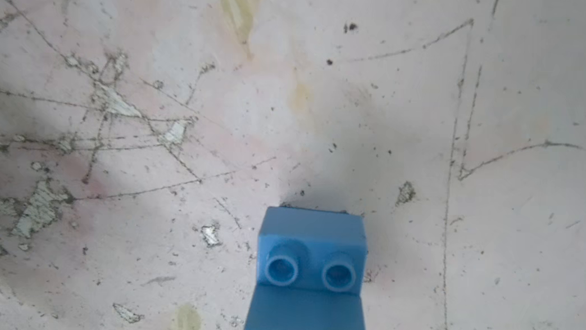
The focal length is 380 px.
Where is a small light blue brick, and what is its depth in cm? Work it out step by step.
Location: (312, 244)
Opposite edges: (258, 245), (366, 255)
Span in pixels = sqrt((366 - 258)**2 + (255 - 245)**2) = 108 px
Real span ~ 3.1 cm
Distance = focal length * real span / span in pixels = 380 * 3.1 / 108 = 10.9 cm
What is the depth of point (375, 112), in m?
0.15
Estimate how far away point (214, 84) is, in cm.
15.0
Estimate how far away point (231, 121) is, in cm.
15.5
